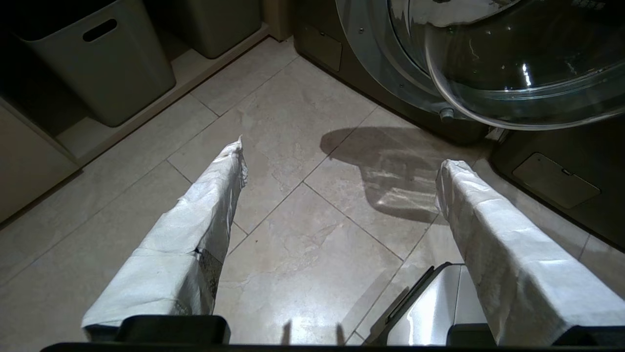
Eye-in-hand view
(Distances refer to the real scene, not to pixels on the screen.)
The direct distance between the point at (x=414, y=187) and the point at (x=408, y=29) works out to 51.0 cm.
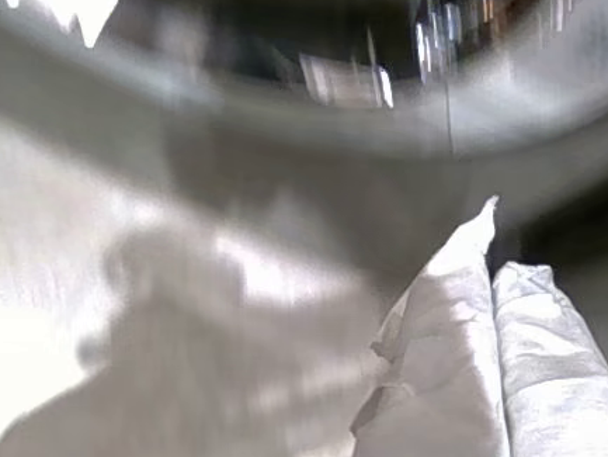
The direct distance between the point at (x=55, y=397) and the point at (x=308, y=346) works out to 24.7 cm.
